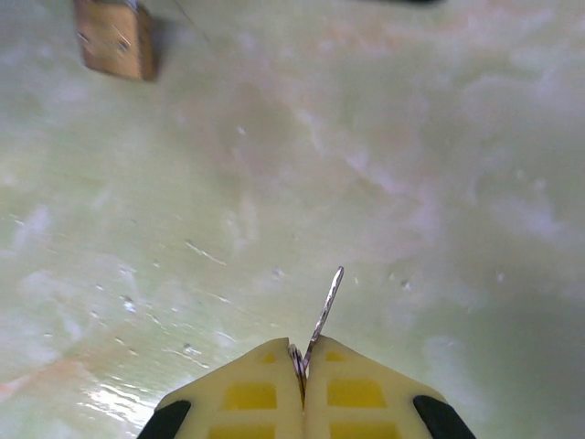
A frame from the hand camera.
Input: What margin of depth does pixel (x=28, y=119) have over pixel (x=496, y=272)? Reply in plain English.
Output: The depth of pixel (x=28, y=119) exceeds that of pixel (x=496, y=272) by 39 mm.
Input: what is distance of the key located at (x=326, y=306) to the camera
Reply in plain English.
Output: The camera sees the key located at (x=326, y=306) at a depth of 116 mm.
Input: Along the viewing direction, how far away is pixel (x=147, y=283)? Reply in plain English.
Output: Along the camera's viewing axis, pixel (x=147, y=283) is 127 mm out.
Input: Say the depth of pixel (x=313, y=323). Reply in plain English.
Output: The photo places pixel (x=313, y=323) at a depth of 116 mm.
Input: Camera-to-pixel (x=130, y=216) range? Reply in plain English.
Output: Seen from the camera, pixel (x=130, y=216) lies at a depth of 134 mm.
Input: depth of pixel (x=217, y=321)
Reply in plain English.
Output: Pixel (x=217, y=321) lies at roughly 120 mm from the camera.
